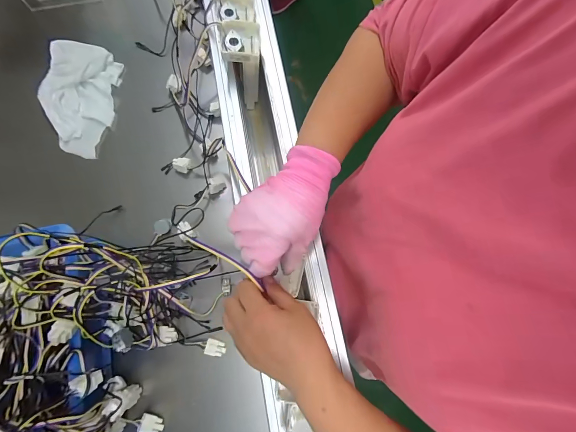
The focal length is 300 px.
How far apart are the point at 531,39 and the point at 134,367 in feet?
2.015

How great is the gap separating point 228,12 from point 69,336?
48.5 centimetres

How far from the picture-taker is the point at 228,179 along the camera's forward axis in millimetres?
607

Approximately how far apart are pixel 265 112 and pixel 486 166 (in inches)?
17.82

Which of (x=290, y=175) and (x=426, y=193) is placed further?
(x=290, y=175)

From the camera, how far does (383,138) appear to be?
270 millimetres

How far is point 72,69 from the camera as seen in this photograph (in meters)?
0.580

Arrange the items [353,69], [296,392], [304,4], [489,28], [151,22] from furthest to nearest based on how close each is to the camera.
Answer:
[304,4] > [151,22] > [353,69] > [296,392] > [489,28]

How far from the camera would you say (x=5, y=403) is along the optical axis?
11.88 inches

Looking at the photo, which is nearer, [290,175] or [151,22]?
[290,175]

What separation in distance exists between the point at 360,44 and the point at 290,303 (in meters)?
0.276

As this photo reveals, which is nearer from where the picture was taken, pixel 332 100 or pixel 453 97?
pixel 453 97

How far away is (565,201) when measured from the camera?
15.7cm

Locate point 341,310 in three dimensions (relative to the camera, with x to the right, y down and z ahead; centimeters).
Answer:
(6.5, 11.7, 36.8)

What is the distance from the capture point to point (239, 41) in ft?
1.381

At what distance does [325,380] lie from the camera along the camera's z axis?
0.259 m

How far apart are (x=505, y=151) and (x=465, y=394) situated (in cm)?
14.9

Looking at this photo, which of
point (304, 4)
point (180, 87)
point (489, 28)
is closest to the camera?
point (489, 28)

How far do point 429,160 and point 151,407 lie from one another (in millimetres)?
512

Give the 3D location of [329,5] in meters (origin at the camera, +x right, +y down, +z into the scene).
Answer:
(0.251, -1.265, 1.794)

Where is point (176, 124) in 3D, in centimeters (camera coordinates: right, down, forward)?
(-25.5, -21.0, 68.4)

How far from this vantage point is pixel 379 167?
262mm

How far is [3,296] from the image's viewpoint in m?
0.371
